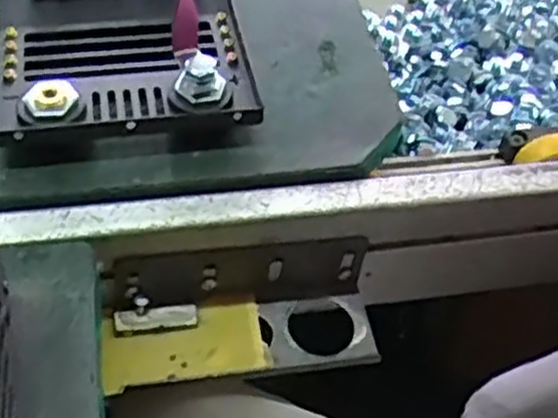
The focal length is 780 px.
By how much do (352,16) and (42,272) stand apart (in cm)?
29.9

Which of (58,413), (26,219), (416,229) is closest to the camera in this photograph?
(58,413)

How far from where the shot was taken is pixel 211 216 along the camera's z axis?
0.435 metres

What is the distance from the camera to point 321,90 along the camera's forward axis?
19.80 inches

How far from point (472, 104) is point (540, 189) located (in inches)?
5.66

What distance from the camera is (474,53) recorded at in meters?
0.639

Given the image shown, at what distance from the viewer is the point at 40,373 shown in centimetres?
36.5

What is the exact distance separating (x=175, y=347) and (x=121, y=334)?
3.2 cm

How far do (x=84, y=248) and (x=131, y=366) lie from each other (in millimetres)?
80

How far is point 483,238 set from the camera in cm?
49.0

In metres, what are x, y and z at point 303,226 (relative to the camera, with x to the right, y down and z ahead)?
(0.014, 0.010, 0.448)

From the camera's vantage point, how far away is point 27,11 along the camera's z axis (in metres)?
0.512

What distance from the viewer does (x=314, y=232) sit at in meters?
0.454

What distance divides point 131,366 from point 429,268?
19.7cm

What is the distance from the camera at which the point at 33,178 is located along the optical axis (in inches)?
17.22

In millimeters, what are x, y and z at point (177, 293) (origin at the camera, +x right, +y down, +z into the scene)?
(-62, 51, 473)

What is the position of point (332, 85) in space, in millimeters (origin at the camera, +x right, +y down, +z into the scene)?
(35, -81, 509)

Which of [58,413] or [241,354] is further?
[241,354]

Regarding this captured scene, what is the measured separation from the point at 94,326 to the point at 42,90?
0.146 meters

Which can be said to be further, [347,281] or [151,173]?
[347,281]

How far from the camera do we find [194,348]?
0.459 m

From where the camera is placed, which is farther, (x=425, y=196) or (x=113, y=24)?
(x=113, y=24)

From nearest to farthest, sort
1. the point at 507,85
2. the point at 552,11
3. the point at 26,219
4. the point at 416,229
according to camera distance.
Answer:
1. the point at 26,219
2. the point at 416,229
3. the point at 507,85
4. the point at 552,11
